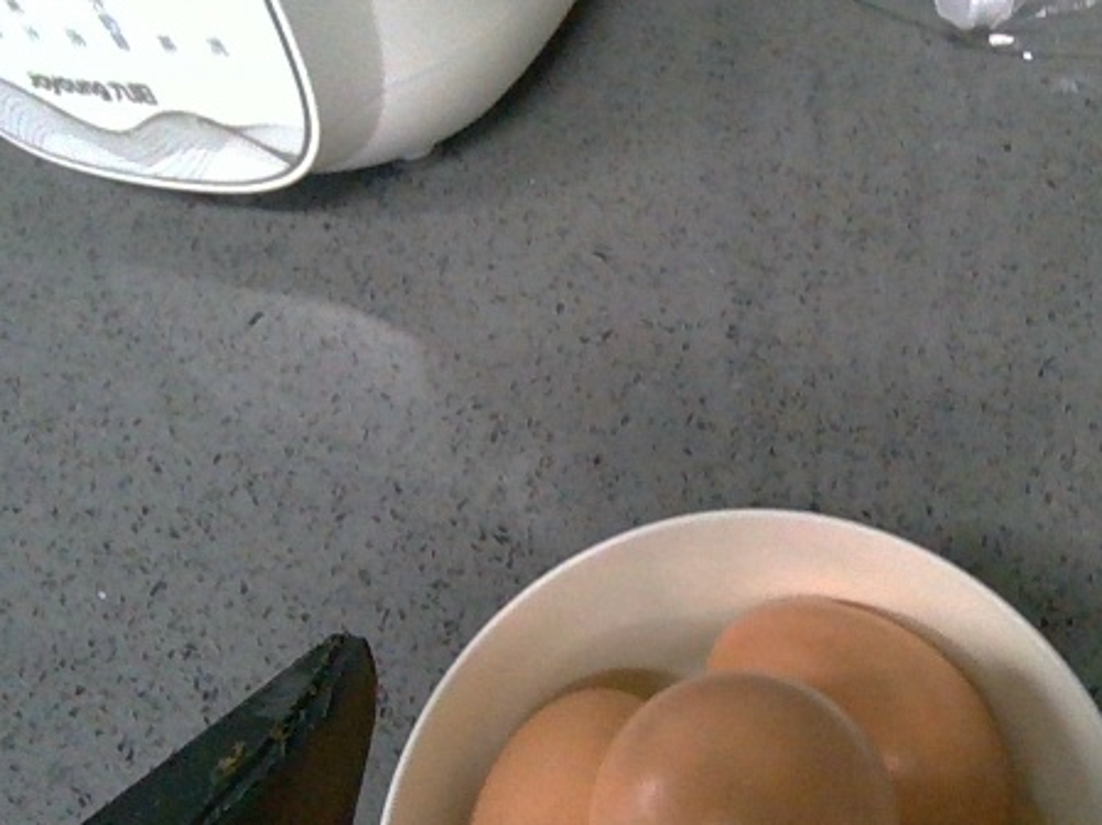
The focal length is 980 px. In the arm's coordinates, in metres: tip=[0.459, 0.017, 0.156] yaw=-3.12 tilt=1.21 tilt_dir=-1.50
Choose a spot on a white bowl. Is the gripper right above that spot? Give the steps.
White bowl: pixel (639, 578)
Going straight down, the gripper lands at: (768, 755)
Error right in the image ≈ -0.024 m
Error up in the image ≈ 0.051 m
Image right, in the arm's axes = (cos(yaw), sin(yaw)) = (cos(-3.12), sin(-3.12)) = (-1.000, -0.022)
Image up, in the arm's axes = (-sin(yaw), cos(yaw)) = (0.022, -1.000)
Move = error right × image right + error up × image up = -0.024 × (-1.000, -0.022) + 0.051 × (0.022, -1.000) = (0.025, -0.050) m
Target = tip + move = (0.459, 0.017) + (0.025, -0.050) = (0.484, -0.033) m
Distance to move = √(0.025² + (-0.050)²) = 0.056 m
Lined up (within 0.02 m)? 0.056 ≥ 0.02, so no
